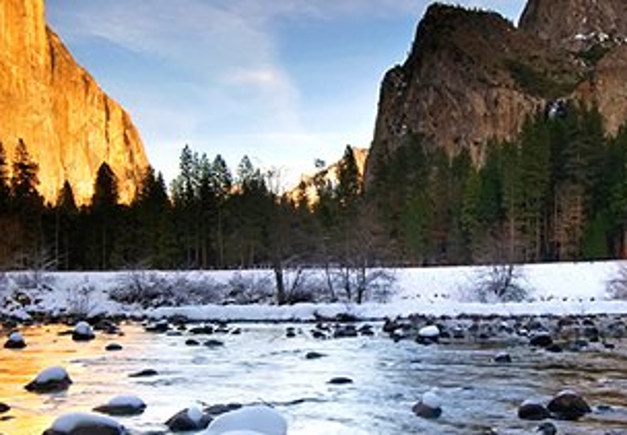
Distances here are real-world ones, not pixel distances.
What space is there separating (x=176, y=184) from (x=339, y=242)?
42.8 m

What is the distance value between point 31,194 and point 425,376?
59866 millimetres

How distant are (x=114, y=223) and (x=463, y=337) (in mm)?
51713

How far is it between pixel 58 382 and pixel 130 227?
181 feet

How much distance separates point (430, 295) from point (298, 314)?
7.82 m

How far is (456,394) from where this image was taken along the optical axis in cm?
1240

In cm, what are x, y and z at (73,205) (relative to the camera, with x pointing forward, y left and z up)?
(7373, 2223, 102)

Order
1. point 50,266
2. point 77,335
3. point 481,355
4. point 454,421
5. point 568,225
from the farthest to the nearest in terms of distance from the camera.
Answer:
1. point 568,225
2. point 50,266
3. point 77,335
4. point 481,355
5. point 454,421

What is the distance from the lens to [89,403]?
1178 cm

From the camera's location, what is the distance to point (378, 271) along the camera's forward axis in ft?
109

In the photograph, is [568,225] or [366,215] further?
[568,225]

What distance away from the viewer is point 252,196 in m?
65.3

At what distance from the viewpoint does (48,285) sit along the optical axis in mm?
38549

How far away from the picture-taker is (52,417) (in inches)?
418

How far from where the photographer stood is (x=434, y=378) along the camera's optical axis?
14.2 meters

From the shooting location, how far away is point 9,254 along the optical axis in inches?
1528

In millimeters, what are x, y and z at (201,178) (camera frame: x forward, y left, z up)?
(69697, 9822, 3332)

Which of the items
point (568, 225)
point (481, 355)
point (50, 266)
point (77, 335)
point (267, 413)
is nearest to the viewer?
point (267, 413)

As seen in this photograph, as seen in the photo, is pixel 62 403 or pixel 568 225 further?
pixel 568 225

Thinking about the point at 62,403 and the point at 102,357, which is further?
the point at 102,357

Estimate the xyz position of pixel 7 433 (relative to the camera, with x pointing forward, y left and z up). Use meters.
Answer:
(9.43, 3.68, -2.62)

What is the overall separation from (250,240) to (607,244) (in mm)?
30896

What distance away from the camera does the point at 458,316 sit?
86.6 ft
